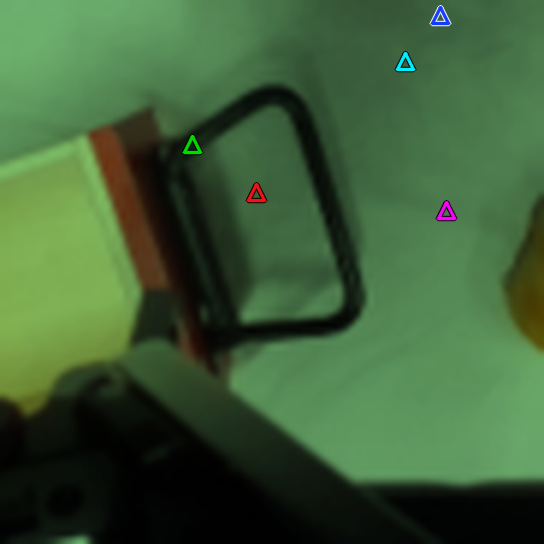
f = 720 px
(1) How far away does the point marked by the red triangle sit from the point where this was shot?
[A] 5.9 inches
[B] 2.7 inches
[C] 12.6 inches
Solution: [C] 12.6 inches
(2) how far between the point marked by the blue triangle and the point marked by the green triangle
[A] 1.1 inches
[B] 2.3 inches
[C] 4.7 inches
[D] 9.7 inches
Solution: [C] 4.7 inches
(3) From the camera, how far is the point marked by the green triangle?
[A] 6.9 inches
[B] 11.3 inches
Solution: [B] 11.3 inches
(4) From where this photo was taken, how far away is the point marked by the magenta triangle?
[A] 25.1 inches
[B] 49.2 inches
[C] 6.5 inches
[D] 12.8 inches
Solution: [D] 12.8 inches
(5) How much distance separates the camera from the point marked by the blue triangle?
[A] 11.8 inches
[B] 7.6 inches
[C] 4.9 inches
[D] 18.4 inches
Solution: [A] 11.8 inches
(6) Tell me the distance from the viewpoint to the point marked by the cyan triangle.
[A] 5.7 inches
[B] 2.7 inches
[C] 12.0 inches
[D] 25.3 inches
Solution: [C] 12.0 inches
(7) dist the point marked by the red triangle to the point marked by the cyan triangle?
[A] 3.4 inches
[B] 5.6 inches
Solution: [A] 3.4 inches
